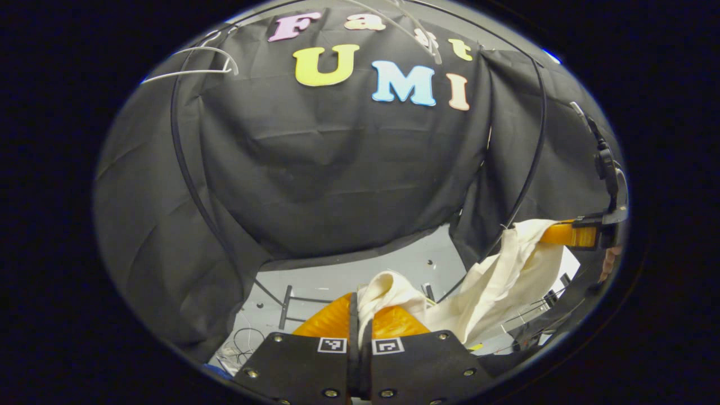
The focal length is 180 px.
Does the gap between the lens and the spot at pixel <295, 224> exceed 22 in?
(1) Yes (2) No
1
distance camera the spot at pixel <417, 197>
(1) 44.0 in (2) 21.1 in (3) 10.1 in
1
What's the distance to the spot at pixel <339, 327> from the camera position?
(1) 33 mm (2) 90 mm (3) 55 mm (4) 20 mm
2
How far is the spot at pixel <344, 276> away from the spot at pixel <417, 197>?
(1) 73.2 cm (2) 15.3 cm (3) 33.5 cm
1
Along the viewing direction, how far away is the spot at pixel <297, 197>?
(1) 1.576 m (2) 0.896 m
2
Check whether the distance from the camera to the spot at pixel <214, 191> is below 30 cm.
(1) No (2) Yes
1
